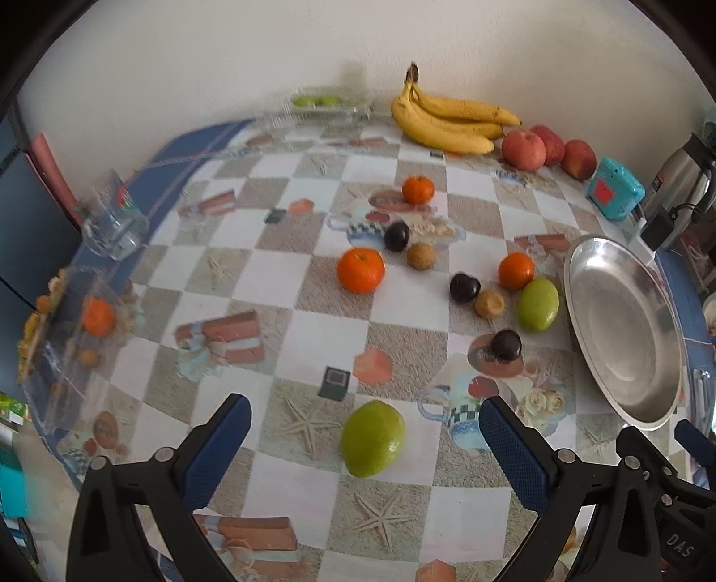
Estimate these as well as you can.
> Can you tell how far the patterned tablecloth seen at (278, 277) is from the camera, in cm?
24.6 centimeters.
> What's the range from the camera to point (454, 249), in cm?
Estimated at 25.7 centimeters.
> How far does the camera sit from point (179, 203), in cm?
It's roughly 31.2 centimeters from the lens.
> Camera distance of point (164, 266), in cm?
Depth: 26.0 centimeters.
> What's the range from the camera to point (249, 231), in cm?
27.5 centimeters from the camera.
